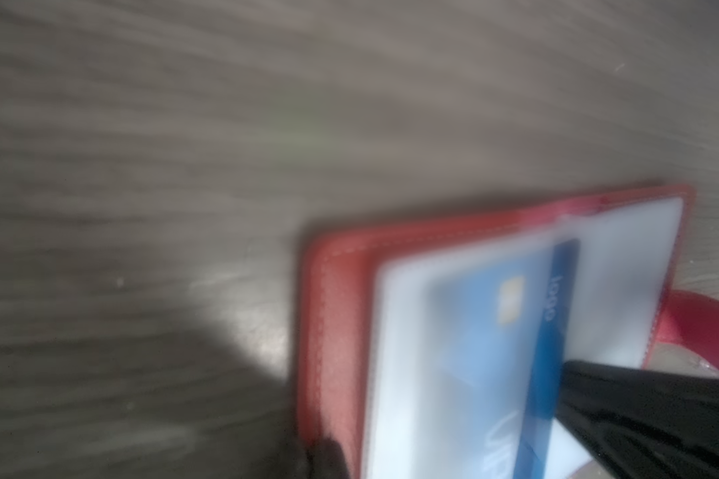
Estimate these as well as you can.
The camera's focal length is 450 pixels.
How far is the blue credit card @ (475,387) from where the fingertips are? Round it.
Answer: 0.05 m
